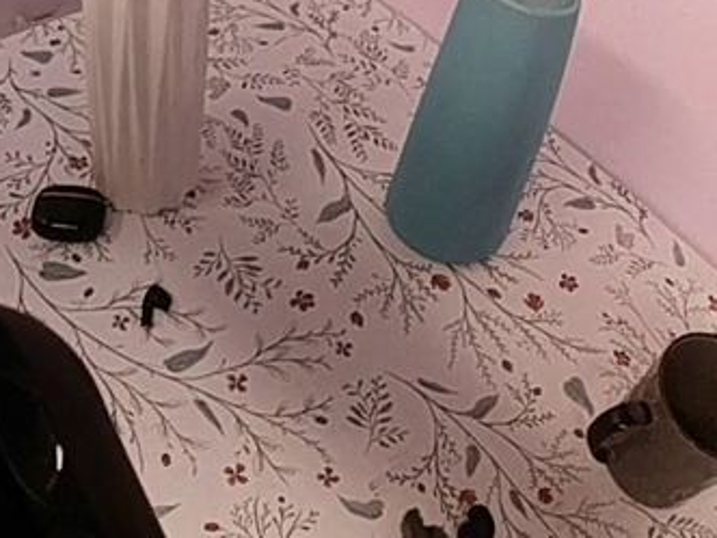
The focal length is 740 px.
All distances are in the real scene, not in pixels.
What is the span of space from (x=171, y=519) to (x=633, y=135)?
0.49 metres

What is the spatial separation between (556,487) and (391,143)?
317 mm

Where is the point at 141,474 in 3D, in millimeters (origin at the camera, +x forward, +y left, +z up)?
(406, 123, -122)

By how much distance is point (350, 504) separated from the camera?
1.391 ft

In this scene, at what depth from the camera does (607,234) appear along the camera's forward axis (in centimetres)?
61.3

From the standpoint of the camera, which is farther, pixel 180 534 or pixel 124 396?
pixel 124 396

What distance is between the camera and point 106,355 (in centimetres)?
44.8

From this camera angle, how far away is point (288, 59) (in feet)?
2.21

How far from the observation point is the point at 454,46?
0.44 meters

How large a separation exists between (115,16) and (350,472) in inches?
12.01

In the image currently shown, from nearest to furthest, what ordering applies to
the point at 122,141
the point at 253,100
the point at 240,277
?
the point at 122,141 < the point at 240,277 < the point at 253,100

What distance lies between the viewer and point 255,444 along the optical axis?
435mm

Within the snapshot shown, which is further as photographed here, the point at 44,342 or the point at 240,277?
the point at 240,277

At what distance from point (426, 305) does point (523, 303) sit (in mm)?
78

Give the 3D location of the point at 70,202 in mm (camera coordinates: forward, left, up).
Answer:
(487, 201, 45)

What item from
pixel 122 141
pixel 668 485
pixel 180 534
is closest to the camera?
pixel 180 534

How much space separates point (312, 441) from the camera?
0.44m

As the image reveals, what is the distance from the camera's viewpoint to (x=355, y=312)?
51.0cm

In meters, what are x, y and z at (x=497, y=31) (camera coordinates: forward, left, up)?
(0.410, -0.084, 0.135)

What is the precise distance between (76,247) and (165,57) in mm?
159

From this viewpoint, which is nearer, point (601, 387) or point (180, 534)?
point (180, 534)

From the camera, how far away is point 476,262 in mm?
556

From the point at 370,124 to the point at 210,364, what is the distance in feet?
0.91
